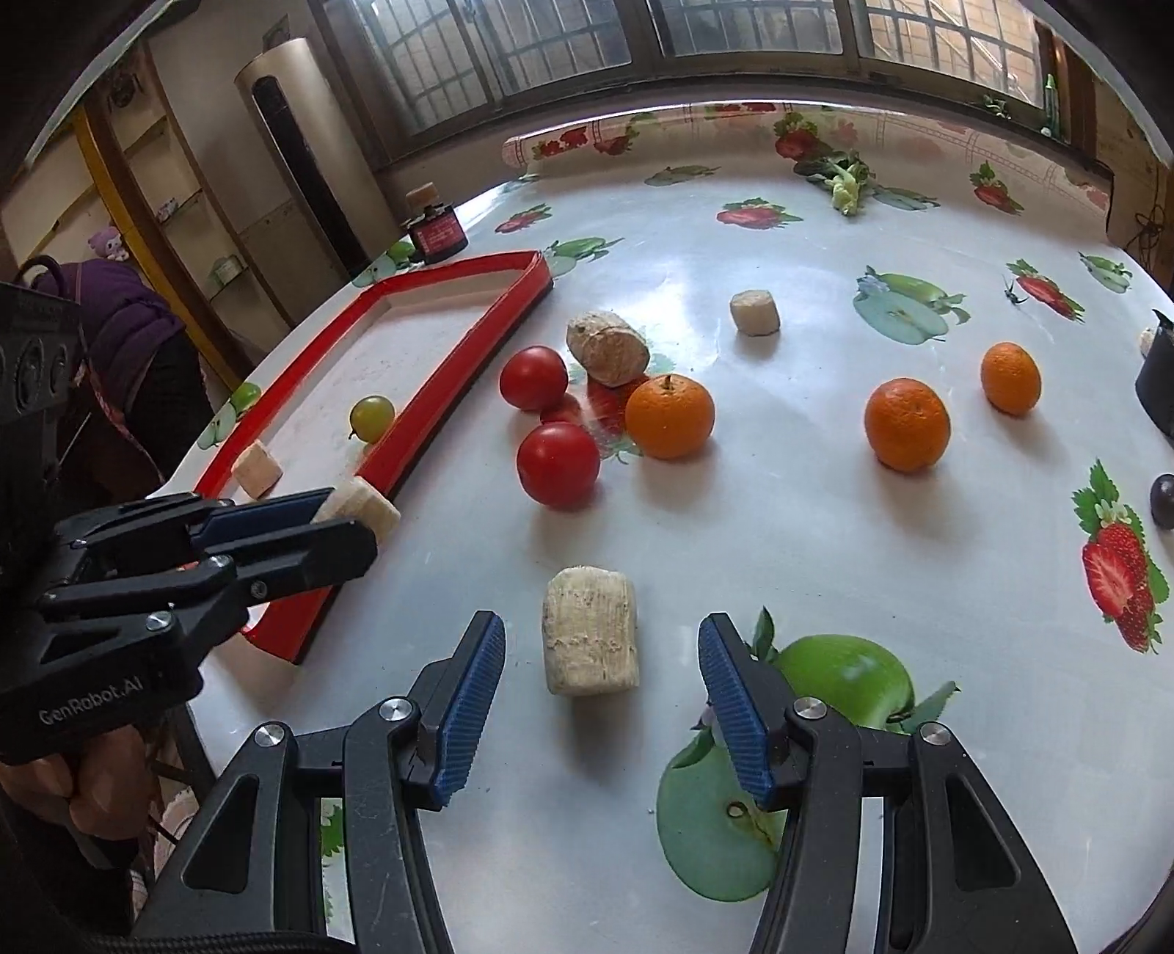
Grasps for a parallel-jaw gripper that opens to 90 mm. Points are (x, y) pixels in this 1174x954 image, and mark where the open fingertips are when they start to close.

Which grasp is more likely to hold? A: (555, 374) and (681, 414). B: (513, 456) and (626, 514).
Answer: B

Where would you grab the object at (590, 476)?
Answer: [[506, 451], [645, 511]]

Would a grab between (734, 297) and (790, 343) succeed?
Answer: Yes

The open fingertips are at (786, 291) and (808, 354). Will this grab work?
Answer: No

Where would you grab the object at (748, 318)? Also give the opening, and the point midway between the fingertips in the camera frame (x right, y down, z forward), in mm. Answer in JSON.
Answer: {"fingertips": [[712, 321], [800, 322]], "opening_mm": 48, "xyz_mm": [84, -98, 216]}

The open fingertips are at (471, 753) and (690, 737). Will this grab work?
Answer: No

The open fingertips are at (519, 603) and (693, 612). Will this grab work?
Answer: Yes

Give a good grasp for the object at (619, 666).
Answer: [[529, 649], [673, 636]]

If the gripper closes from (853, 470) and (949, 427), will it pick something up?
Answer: Yes

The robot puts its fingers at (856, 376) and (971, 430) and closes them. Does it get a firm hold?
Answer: No

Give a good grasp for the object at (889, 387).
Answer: [[838, 412], [963, 470]]

